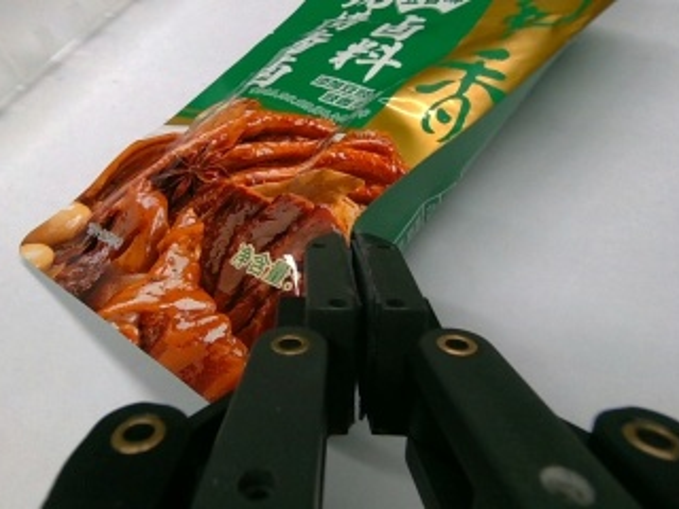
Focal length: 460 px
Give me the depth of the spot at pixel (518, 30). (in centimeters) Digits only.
17.7
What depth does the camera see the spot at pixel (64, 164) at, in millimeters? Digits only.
197
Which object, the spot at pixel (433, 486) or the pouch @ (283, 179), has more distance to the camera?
pouch @ (283, 179)
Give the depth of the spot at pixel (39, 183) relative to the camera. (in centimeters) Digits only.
19.2
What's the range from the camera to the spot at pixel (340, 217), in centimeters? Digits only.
12.4
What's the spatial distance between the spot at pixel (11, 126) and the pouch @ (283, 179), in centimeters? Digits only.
16.8
